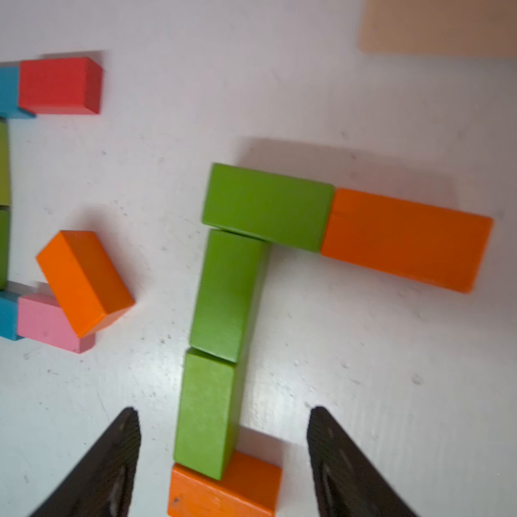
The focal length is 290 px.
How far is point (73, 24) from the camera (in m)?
0.205
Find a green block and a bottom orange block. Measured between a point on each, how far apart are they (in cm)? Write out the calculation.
Green block: pixel (270, 207), depth ≈ 13.9 cm
Bottom orange block: pixel (244, 494), depth ≈ 15.4 cm
Gap across the image ≈ 14.0 cm
Depth gap = 15.4 − 13.9 = 1.5 cm
Total distance = √(gap across the image² + depth gap²) = √(14.0² + 1.5²) = 14.1 cm
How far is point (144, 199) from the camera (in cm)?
19.4
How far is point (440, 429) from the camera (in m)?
0.147
